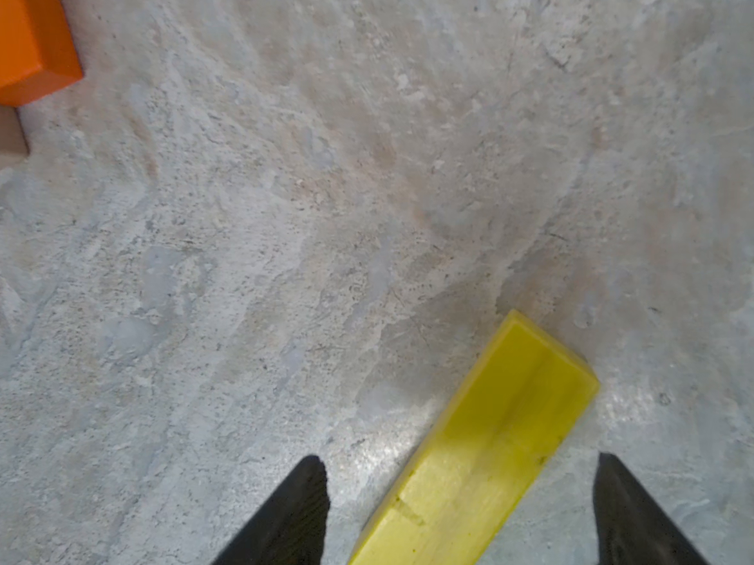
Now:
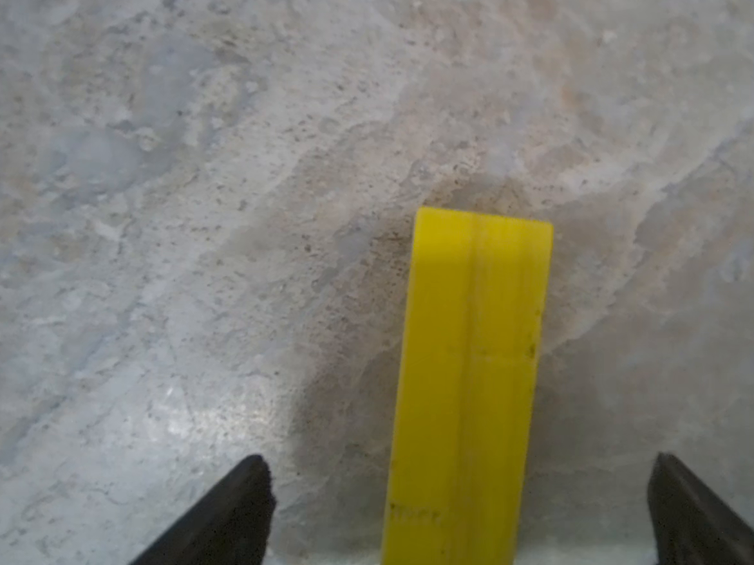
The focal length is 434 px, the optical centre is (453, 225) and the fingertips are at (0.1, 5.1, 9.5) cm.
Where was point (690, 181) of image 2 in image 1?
[530, 255]
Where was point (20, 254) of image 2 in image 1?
[98, 406]
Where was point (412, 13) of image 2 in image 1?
[297, 189]
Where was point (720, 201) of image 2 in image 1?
[559, 265]
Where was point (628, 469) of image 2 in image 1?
[536, 493]
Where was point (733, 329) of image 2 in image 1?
[597, 365]
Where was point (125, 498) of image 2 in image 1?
[187, 558]
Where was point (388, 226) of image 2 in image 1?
[314, 340]
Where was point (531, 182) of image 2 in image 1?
[407, 286]
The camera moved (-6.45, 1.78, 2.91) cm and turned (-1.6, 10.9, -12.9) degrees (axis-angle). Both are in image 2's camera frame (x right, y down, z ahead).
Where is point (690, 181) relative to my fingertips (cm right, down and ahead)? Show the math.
Same point in image 1: (530, 255)
Lens distortion: small
Corrected for the turn = (530, 255) rotated by (1.6, -10.9, 12.9) degrees = (440, 250)
Parallax in x = 440 − 690 = -250 px
Pixels from centre = 440 − 453 = -13 px
Depth = (focal length × move right − pixels from centre × move ahead) ÷ parallax = (434 × (-6.45) − (-13) × 2.91) ÷ (-250) = (-2799.3 − (-37.83)) ÷ (-250) = -2761.47 ÷ (-250) = 11.0 cm
Right of the camera = (x − centre x) × depth ÷ focal length = (690 − 453) × 11.0 ÷ 434 = 6.0 cm
Down from the camera = (y − centre y) × depth ÷ focal length = (181 − 225) × 11.0 ÷ 434 = -1.1 cm
From the fingertips = (right, down, depth) − fingertips = (6.0, -1.1, 11.0) − (0.1, 5.1, 9.5) = (5.9, -6.2, 1.5) cm
Between the fingers? no
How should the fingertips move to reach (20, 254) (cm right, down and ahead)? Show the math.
Same point in image 1: (98, 406)
Lens distortion: small
Corrected for the turn = (98, 406) rotated by (1.6, -10.9, 12.9) degrees = (-103, 318)
Parallax in x = -103 − 20 = -123 px
Pixels from centre = -103 − 453 = -556 px
Depth = (focal length × move right − pixels from centre × move ahead) ÷ parallax = (434 × (-6.45) − (-556) × 2.91) ÷ (-123) = (-2799.3 − (-1617.96)) ÷ (-123) = -1181.34 ÷ (-123) = 9.6 cm
Right of the camera = (x − centre x) × depth ÷ focal length = (20 − 453) × 9.6 ÷ 434 = -9.6 cm
Down from the camera = (y − centre y) × depth ÷ focal length = (254 − 225) × 9.6 ÷ 434 = 0.6 cm
From the fingertips = (right, down, depth) − fingertips = (-9.6, 0.6, 9.6) − (0.1, 5.1, 9.5) = (-9.7, -4.5, 0.1) cm
Between the fingers? no
